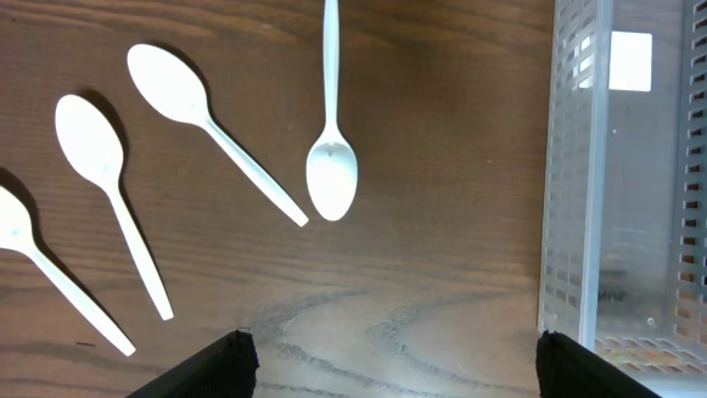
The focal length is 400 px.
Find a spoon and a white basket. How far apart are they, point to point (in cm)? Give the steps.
Spoon: pixel (168, 84), depth ≈ 28.2 cm
White basket: pixel (661, 259), depth ≈ 30.7 cm
Difference across the image ≈ 39.4 cm
Depth difference = 30.7 - 28.2 = 2.5 cm
Distance = sqrt(difference across the image^2 + depth difference^2) = sqrt(39.4^2 + 2.5^2) = 39.5 cm
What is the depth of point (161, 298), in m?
0.29
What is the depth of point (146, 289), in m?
0.29
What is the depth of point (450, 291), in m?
0.30
